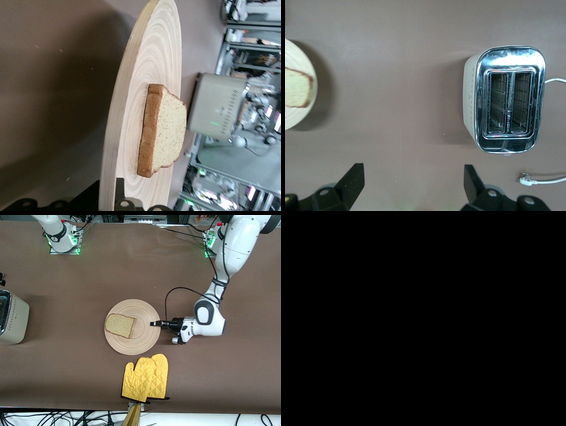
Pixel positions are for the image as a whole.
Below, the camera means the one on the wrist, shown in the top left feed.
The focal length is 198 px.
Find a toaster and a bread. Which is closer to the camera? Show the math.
Toaster: at (215, 113), depth ≈ 75.7 cm
Bread: at (162, 131), depth ≈ 24.2 cm
Compare the depths: 24.2 < 75.7
Closer to the camera: bread
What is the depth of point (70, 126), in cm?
20.2
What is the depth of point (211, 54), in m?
1.023
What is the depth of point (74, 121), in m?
0.205
